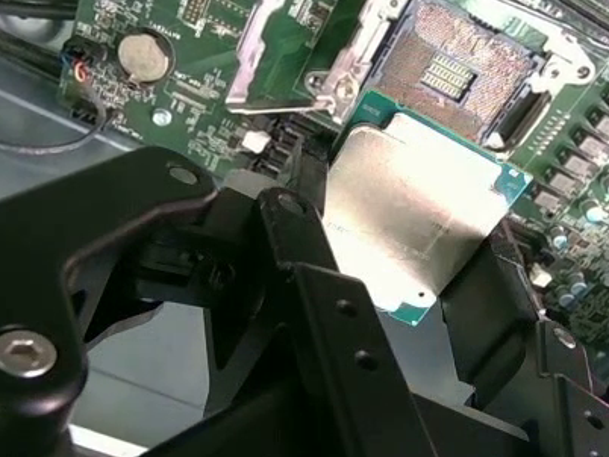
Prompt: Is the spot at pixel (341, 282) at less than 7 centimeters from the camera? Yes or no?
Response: no

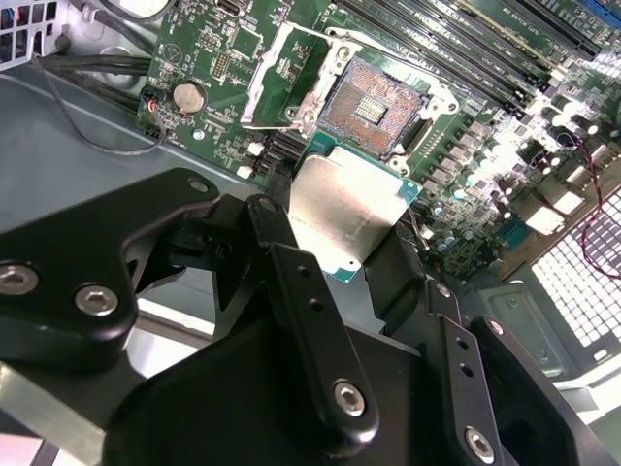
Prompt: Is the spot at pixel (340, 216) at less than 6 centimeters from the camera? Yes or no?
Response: no

